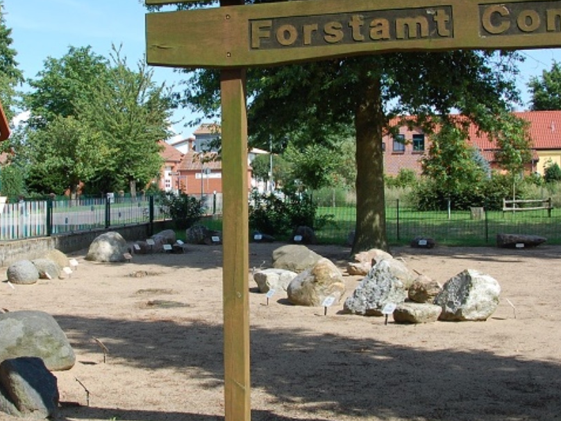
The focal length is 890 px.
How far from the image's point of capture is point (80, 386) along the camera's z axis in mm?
8294

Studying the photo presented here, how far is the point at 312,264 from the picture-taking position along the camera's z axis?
1771 cm

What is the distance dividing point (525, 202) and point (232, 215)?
1455 inches

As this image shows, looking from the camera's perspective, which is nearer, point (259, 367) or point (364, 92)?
point (259, 367)

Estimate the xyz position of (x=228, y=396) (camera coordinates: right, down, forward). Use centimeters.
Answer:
(-32, 114, 553)

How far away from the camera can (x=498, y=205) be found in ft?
137

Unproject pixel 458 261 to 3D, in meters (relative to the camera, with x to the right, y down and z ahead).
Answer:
(4.20, 1.19, 21.47)

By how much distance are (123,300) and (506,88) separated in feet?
35.8

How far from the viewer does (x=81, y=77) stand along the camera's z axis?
7836cm

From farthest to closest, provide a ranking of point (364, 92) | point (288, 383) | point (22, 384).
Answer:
point (364, 92), point (288, 383), point (22, 384)

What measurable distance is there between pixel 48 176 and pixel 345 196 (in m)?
14.9

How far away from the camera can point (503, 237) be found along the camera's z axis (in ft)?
84.0

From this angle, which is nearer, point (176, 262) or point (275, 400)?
point (275, 400)

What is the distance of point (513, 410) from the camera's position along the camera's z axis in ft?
24.2

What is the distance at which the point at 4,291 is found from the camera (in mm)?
16305

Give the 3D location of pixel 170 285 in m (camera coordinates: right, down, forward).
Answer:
(-2.13, 1.45, 17.20)

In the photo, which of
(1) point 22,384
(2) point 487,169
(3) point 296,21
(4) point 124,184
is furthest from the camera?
(2) point 487,169

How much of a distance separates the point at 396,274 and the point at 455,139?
37.6 ft

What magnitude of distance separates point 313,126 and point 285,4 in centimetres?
1624

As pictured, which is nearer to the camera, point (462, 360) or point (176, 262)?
point (462, 360)

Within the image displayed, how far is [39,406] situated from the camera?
6.97 meters

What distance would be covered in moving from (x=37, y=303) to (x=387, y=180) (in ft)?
125

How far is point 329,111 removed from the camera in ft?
69.6
